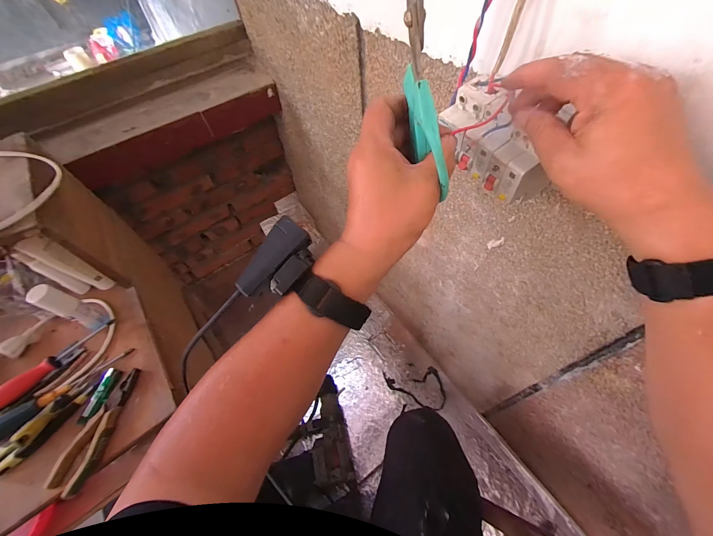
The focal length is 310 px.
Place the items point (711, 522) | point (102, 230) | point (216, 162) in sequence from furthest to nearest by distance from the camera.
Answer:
1. point (216, 162)
2. point (102, 230)
3. point (711, 522)

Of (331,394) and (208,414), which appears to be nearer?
(208,414)

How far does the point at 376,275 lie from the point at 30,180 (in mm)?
650

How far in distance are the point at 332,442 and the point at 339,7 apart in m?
0.912

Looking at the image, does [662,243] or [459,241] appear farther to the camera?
[459,241]

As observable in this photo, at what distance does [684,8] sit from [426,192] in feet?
0.628

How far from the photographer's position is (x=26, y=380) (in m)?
0.505

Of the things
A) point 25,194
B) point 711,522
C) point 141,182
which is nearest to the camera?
point 711,522

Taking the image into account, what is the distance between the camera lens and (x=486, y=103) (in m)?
0.291

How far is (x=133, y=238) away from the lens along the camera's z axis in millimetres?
788

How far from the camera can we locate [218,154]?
3.067 feet

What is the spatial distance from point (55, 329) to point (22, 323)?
62 mm

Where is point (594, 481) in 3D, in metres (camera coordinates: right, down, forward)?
(0.443, 0.397, 0.573)

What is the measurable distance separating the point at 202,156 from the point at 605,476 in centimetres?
119.2

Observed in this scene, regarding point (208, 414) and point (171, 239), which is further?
point (171, 239)

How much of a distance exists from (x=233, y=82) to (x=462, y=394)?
3.515 ft

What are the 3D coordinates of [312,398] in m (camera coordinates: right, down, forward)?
(-0.039, 0.116, 0.274)

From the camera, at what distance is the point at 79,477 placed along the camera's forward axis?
0.433 m

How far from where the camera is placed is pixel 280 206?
3.886ft

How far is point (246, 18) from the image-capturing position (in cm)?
70.8

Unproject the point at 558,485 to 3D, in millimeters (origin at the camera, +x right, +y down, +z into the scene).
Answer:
(480, 515, 728)

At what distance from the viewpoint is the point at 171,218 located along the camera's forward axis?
0.971 meters

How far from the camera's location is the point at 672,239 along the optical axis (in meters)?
0.184
